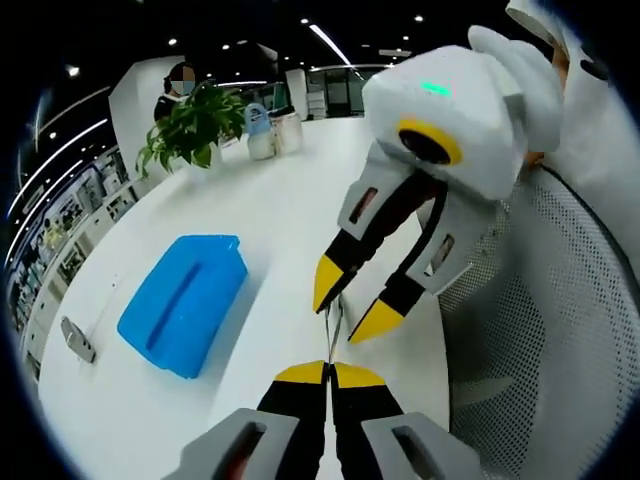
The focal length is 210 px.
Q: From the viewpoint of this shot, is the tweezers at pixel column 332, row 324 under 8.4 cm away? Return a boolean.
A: False
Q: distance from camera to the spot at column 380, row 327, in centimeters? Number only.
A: 12.9
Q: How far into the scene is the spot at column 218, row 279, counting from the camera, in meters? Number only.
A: 0.195
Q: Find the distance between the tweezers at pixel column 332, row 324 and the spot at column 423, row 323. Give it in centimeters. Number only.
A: 8.8
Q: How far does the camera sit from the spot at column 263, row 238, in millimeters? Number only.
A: 303
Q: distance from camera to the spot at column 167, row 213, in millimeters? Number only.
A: 450
